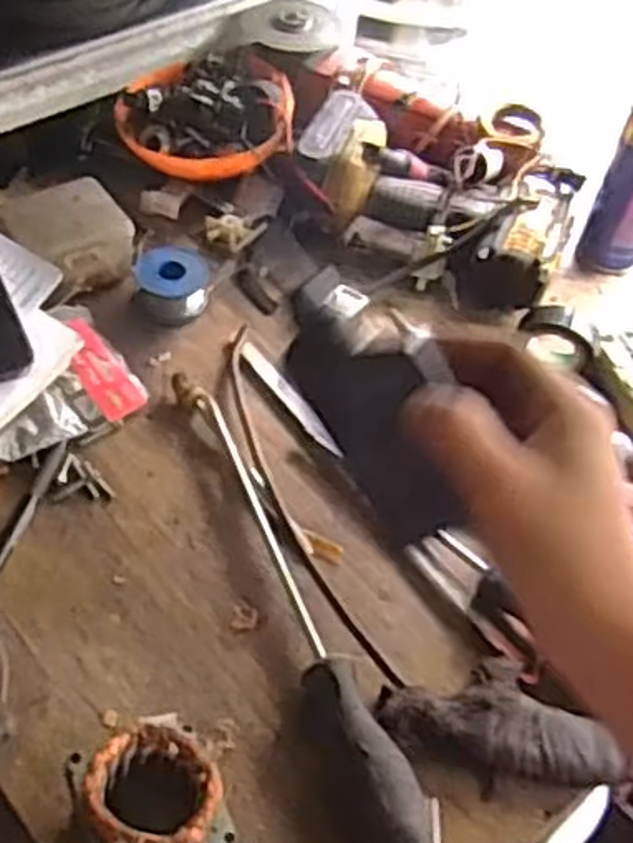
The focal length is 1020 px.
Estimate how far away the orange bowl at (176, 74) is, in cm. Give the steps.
Edges: (113, 120), (293, 120)
True size ≈ 15.4 cm
Apparent size = 293 - 113 = 180 px
Depth = focal length * true size / apparent size = 1020 * 15.4 / 180 = 87.3 cm
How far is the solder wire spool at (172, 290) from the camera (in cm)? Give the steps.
Edges: (172, 244), (172, 327)
True size ≈ 6.2 cm
Apparent size = 327 - 244 = 83 px
Depth = focal length * true size / apparent size = 1020 * 6.2 / 83 = 76.2 cm
